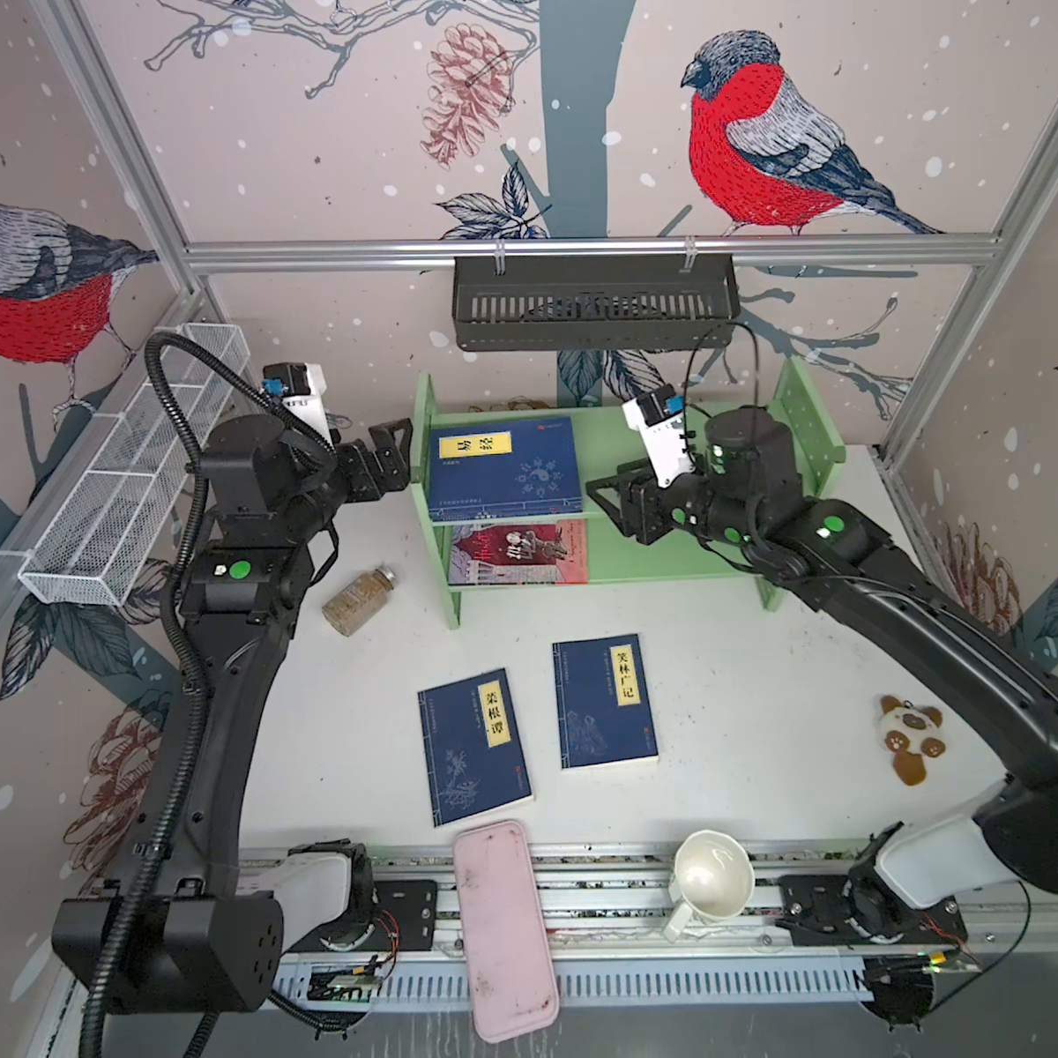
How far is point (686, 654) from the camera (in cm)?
96.4
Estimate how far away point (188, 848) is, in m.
0.389
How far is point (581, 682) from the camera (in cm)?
92.3
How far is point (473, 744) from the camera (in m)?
0.866
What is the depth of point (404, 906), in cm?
74.8
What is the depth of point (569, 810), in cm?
82.3
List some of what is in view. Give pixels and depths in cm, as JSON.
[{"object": "red pink Hamlet book", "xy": [497, 553], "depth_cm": 92.5}, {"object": "pink pencil case", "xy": [502, 904], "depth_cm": 73.1}, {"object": "glass spice jar", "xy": [346, 610], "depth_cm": 95.9}, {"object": "white ceramic mug", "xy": [713, 875], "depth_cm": 75.8}]
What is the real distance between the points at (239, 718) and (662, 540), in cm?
39.9
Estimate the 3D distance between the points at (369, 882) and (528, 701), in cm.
30.5
